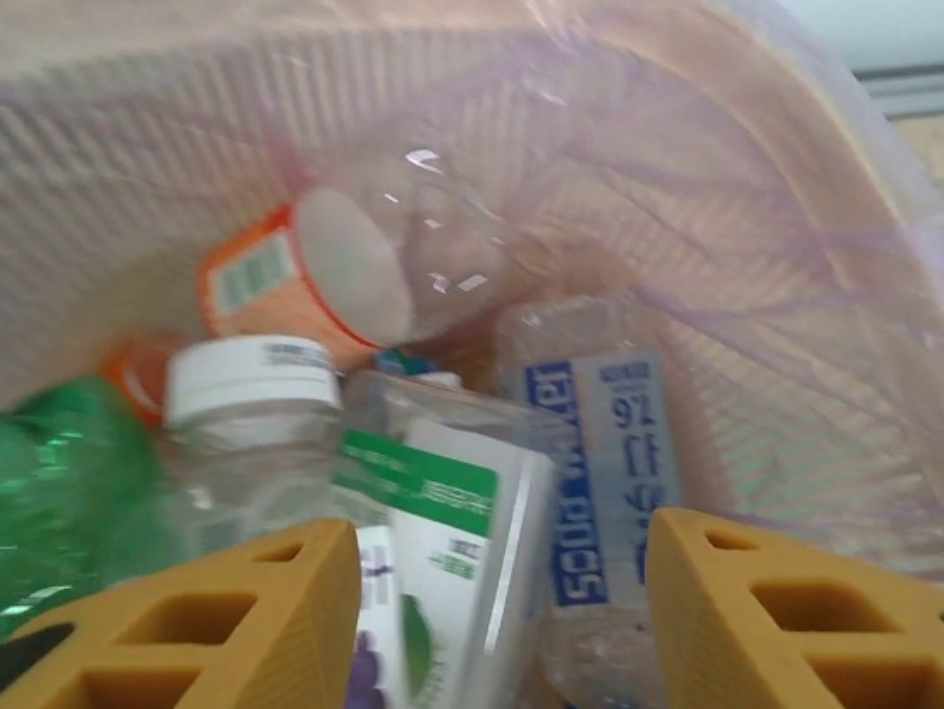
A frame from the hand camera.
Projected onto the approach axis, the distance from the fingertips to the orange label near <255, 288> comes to 11.1 cm.
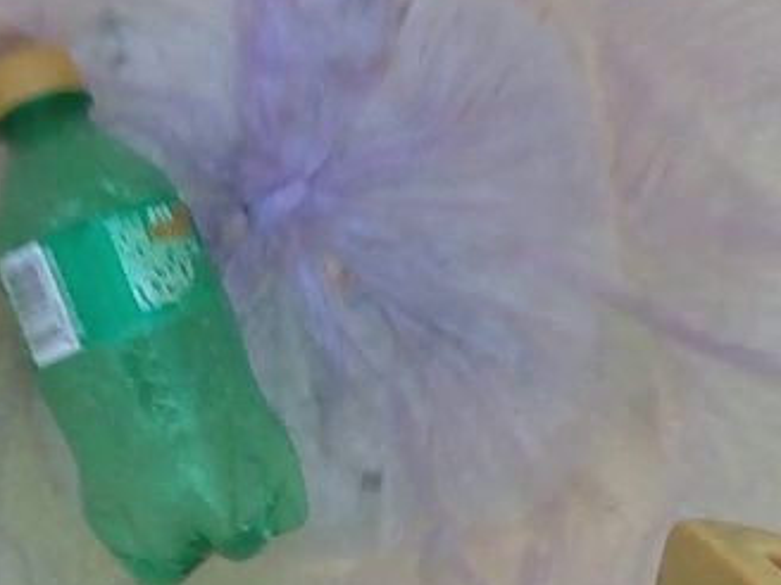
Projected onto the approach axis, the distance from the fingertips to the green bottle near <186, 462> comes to 13.2 cm.
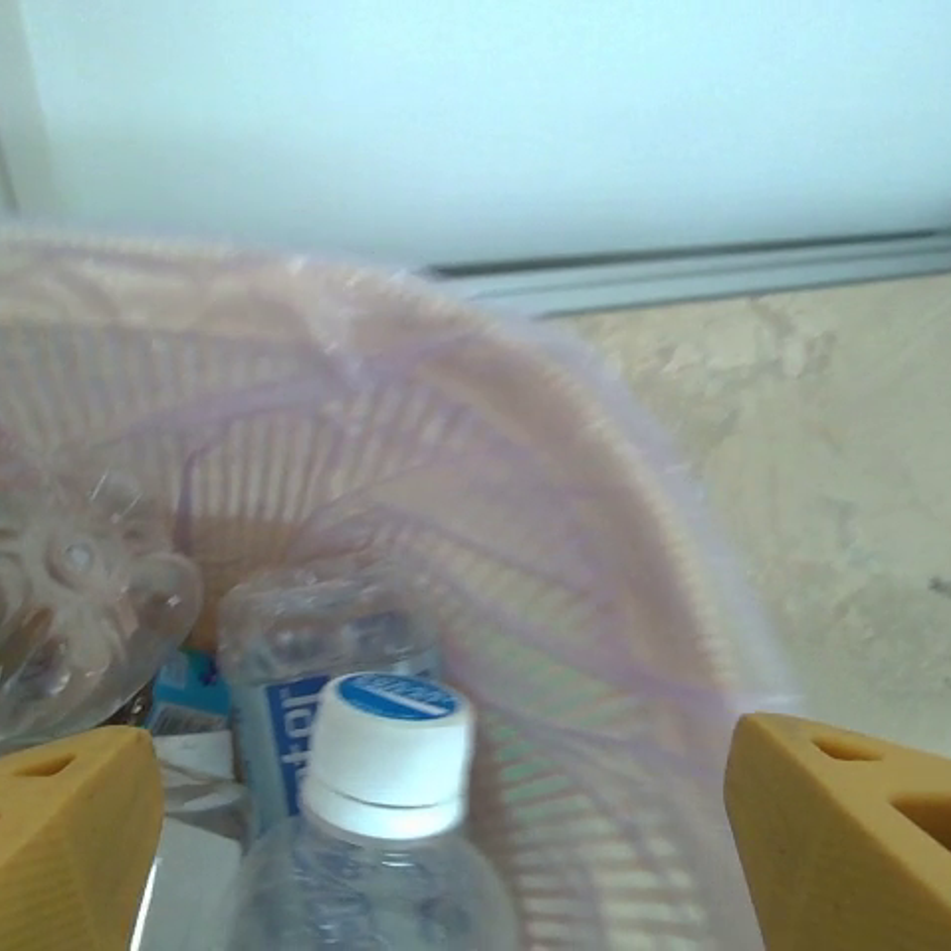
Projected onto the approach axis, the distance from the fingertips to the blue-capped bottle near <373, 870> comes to 2.5 cm.
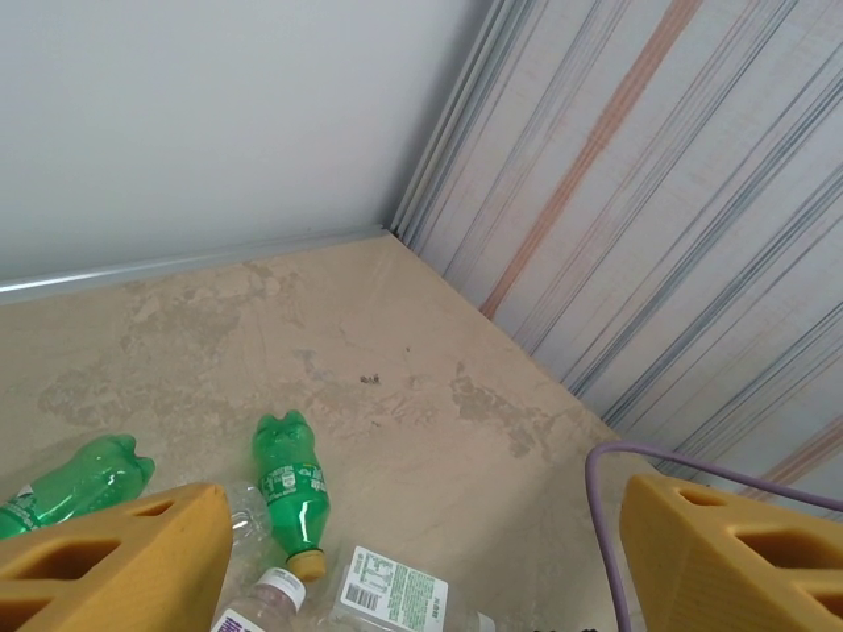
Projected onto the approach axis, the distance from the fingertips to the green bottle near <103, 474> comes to 23.9 cm.
